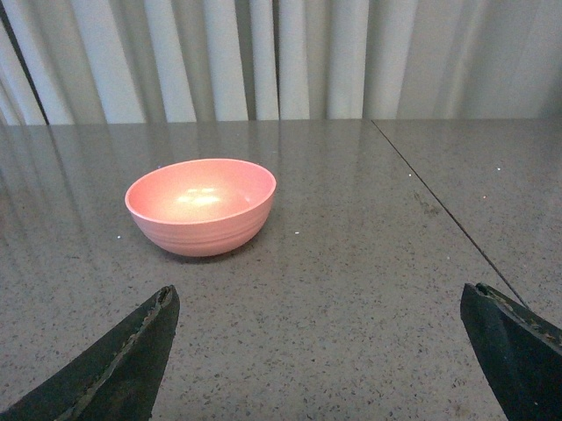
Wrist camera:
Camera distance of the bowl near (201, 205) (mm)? 387
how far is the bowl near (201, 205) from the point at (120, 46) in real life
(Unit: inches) 18.6
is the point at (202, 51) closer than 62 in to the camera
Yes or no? Yes.
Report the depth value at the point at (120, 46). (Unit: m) 0.664
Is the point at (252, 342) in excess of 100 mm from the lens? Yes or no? Yes.
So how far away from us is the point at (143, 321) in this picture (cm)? 8.0
